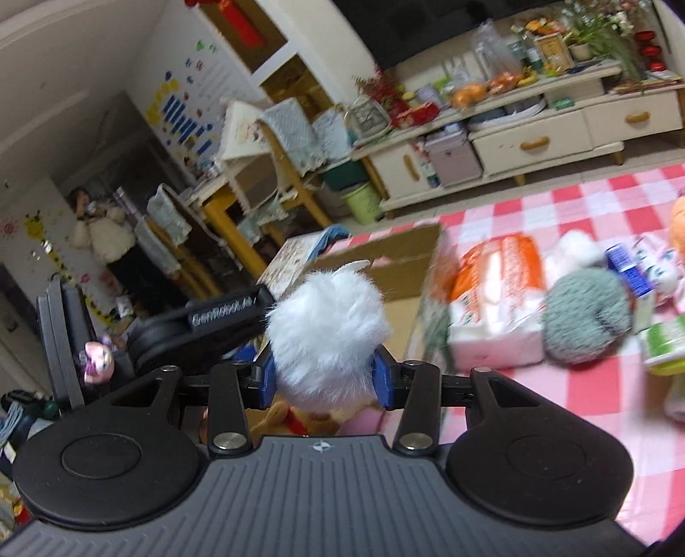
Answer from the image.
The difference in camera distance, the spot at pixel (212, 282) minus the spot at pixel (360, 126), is 0.84 m.
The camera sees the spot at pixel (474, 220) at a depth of 0.41 m.
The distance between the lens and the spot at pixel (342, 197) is 1.85 m.
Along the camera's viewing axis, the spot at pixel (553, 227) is 0.30 m out.
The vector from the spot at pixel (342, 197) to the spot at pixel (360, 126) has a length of 0.45 m.
